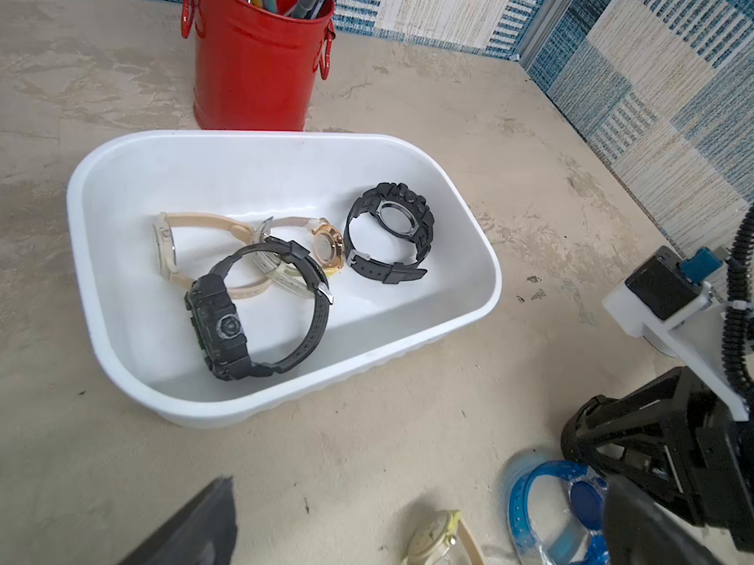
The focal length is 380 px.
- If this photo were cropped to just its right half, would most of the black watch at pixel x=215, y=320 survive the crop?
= no
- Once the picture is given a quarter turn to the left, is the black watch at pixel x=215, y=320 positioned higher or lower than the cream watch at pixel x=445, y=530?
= lower
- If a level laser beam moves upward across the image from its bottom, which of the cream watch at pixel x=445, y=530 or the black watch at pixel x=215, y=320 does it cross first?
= the cream watch
